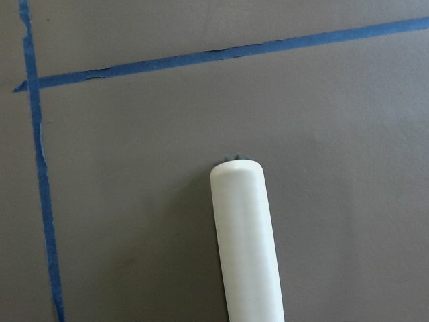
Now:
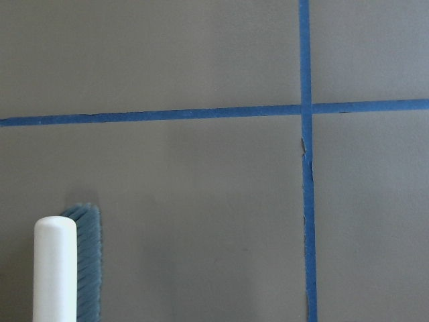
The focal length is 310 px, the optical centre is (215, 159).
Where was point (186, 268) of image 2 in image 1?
[364, 210]
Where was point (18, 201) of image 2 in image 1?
[141, 166]
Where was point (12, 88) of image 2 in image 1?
[111, 30]
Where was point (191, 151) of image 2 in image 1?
[348, 77]
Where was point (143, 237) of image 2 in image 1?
[307, 183]
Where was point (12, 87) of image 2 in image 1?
[110, 29]
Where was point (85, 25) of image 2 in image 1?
out of view
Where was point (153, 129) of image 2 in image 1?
[299, 57]
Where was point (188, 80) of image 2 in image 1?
out of view
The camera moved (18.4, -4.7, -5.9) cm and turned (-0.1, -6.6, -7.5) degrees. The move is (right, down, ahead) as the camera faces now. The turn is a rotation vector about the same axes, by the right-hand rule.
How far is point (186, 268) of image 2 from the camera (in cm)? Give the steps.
Same point in image 1: (364, 210)
Lens distortion: small
With the camera's turn undone = (364, 210) rotated by (0.1, 6.6, 7.5) degrees = (402, 235)
Parallax in x = 402 - 186 = 216 px
Pixels from centre = 402 - 215 = 187 px
Depth = (focal length × move right - pixels from centre × move ahead) / parallax = (310 × 18.4 - 187 × (-5.9)) / 216 = (5704 - (-1103.3)) / 216 = 6807.3 / 216 = 31.5 cm
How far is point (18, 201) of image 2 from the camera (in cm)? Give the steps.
Same point in image 1: (141, 166)
Lens distortion: small
With the camera's turn undone = (141, 166) rotated by (0.1, 6.6, 7.5) degrees = (178, 158)
Parallax in x = 178 - 18 = 160 px
Pixels from centre = 178 - 215 = -37 px
Depth = (focal length × move right - pixels from centre × move ahead) / parallax = (310 × 18.4 - (-37) × (-5.9)) / 160 = (5704 - 218.3) / 160 = 5485.7 / 160 = 34.3 cm
